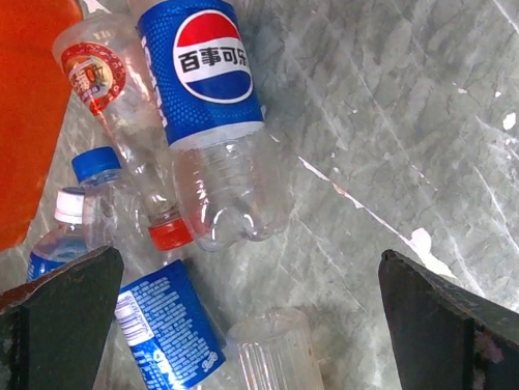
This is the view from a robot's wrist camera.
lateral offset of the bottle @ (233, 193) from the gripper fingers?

left by 1.3 centimeters

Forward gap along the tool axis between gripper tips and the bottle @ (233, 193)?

approximately 8.0 centimeters

